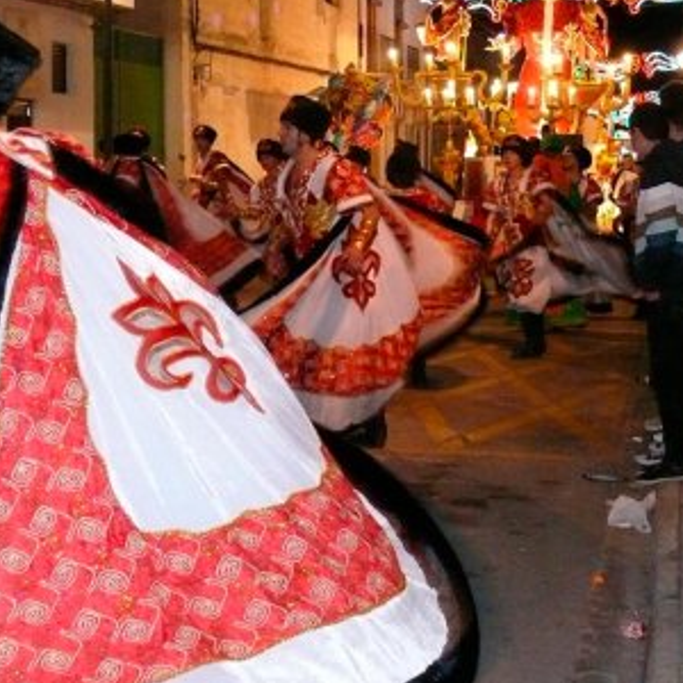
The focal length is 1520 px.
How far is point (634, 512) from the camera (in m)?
7.170
